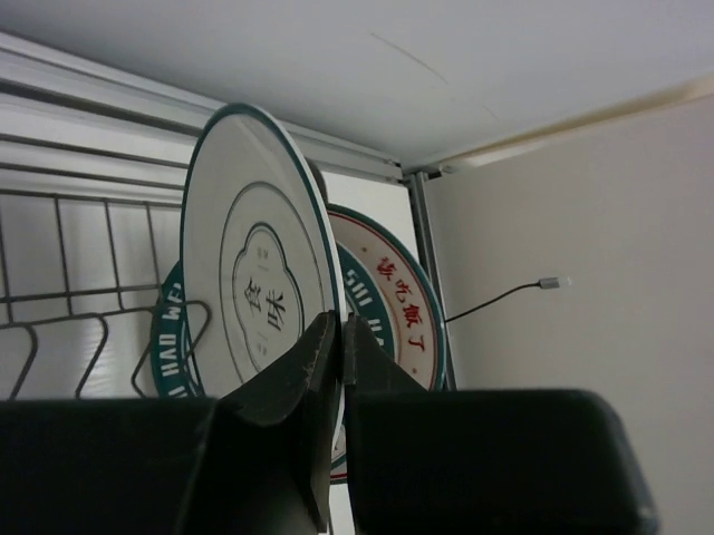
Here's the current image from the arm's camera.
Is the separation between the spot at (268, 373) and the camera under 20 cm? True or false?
true
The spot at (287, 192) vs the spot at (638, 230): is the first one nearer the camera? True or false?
true
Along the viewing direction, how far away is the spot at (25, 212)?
about 26.3 cm
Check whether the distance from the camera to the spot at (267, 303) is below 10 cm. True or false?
false
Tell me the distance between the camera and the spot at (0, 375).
about 24.3 cm
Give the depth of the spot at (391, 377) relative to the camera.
about 8.8 cm
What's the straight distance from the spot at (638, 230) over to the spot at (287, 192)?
about 76.3 cm
